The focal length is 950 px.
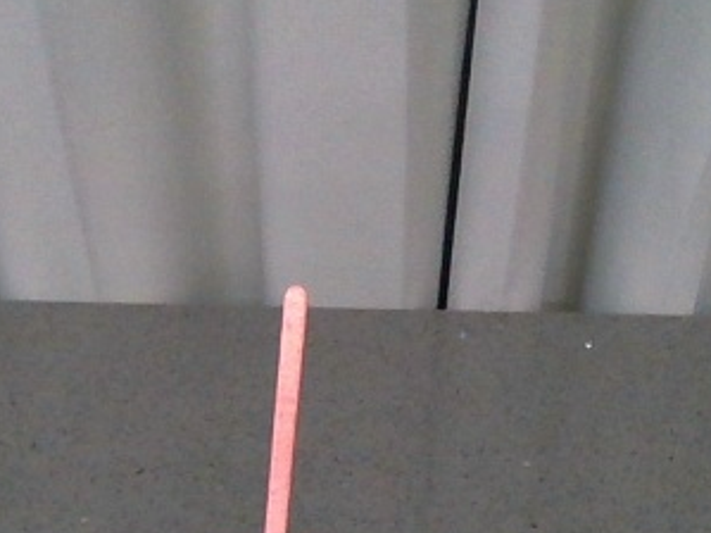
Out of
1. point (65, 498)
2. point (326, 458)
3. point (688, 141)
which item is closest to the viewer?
point (65, 498)

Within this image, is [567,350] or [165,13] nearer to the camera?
[165,13]

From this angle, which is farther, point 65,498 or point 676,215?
point 676,215

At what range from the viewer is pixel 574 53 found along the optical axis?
591 millimetres

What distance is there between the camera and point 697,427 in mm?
564

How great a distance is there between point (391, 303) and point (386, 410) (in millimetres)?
115

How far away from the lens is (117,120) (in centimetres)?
59.3

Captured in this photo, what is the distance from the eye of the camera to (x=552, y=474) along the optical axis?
52.3 centimetres

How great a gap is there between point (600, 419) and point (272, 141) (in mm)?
263

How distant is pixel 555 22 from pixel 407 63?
0.290ft

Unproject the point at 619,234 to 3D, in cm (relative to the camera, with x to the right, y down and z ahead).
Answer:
(17.8, -2.2, 65.8)

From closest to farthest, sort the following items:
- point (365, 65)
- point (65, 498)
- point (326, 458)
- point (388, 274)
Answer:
point (65, 498), point (326, 458), point (365, 65), point (388, 274)

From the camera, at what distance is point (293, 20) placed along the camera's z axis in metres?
0.560

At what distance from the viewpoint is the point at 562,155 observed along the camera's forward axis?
2.070 ft

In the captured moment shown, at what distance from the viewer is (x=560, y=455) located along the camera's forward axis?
1.760 feet

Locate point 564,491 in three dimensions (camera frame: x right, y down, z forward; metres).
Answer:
(0.110, 0.119, 0.512)

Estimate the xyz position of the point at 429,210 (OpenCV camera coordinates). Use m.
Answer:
(0.048, -0.037, 0.640)

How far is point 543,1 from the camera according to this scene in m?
0.549

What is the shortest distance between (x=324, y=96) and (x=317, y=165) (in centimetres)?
4.8

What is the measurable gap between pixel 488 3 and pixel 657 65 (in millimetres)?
116

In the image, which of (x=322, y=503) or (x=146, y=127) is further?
(x=146, y=127)

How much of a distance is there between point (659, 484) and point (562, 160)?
0.220m

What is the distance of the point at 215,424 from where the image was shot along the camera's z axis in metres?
0.550
